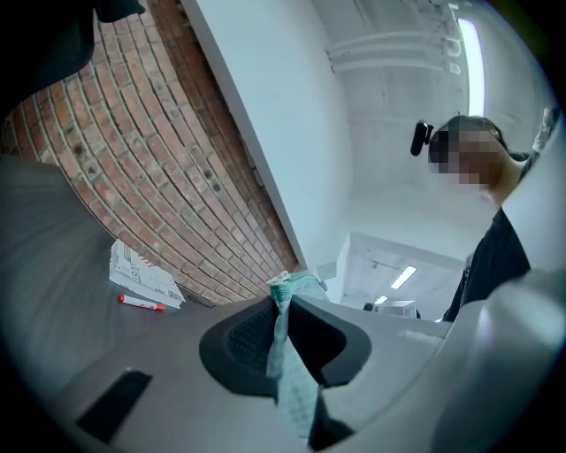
(1) Which one's further back, the surface at (x=365, y=269) or the surface at (x=360, y=239)?
Solution: the surface at (x=365, y=269)
(2) Of the surface at (x=387, y=126) and the surface at (x=190, y=139), which sits deeper in the scene?
Solution: the surface at (x=387, y=126)
(3) The surface at (x=391, y=216) — depth?
Solution: roughly 1.51 m
(4) Estimate the camera's range to the surface at (x=386, y=230).
Solution: roughly 1.42 m
